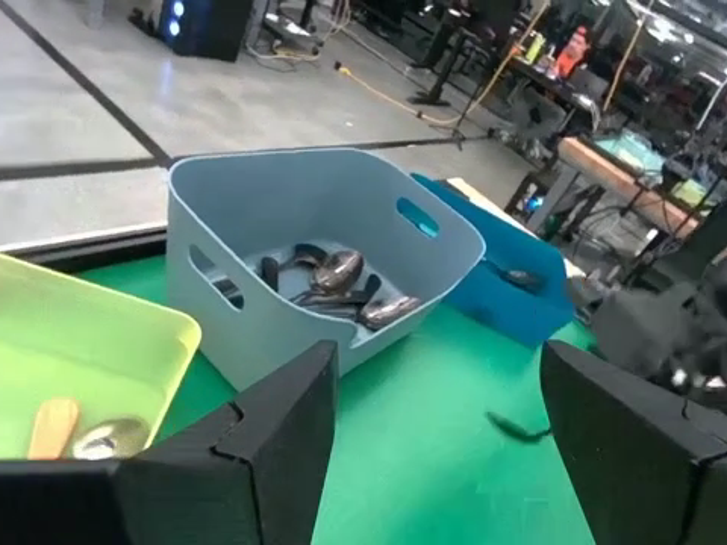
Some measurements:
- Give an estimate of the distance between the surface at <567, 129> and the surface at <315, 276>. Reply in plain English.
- Approximately 394 centimeters.
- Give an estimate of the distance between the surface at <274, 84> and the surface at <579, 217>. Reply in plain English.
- Approximately 211 centimeters.
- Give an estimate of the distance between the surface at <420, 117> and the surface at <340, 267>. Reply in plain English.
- Approximately 375 centimeters.
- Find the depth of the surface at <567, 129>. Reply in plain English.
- It's about 385 centimeters away.
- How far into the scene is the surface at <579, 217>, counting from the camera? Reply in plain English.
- 272 centimeters or so.
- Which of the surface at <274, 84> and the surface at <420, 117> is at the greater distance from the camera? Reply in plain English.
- the surface at <420, 117>
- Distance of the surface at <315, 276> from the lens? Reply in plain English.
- I'd estimate 49 centimeters.
